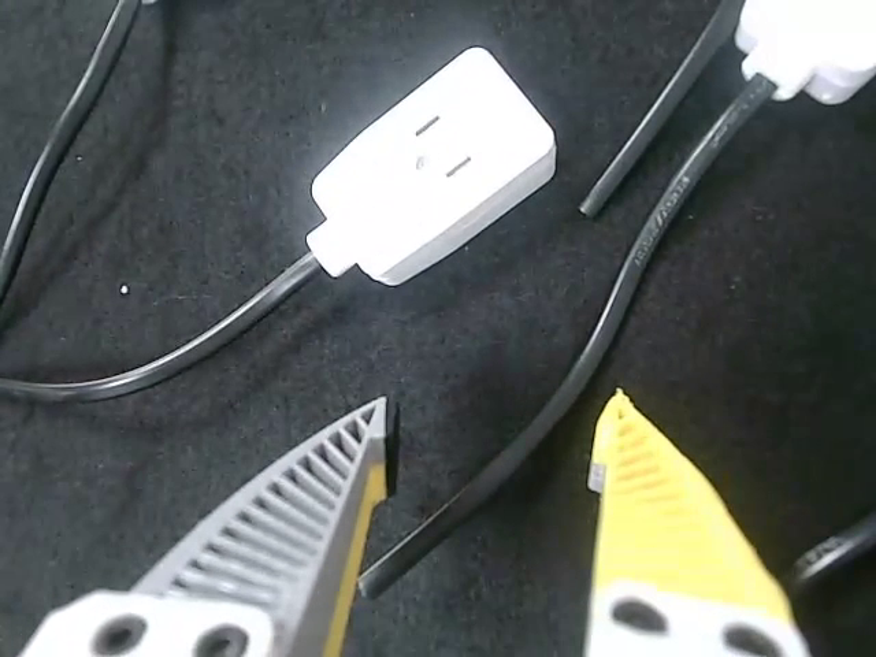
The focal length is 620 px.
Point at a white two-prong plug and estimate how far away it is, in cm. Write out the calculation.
Position in the image: (463, 149)
Opposite edges: (319, 262), (527, 99)
Span in pixels = √((527 − 319)² + (262 − 99)²) = 264 px
Real span ≈ 5.6 cm
Depth = focal length × real span ÷ span in pixels = 620 × 5.6 ÷ 264 = 13.2 cm
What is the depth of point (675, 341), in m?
0.133
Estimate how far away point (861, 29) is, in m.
0.115
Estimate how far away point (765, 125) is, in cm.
13.4
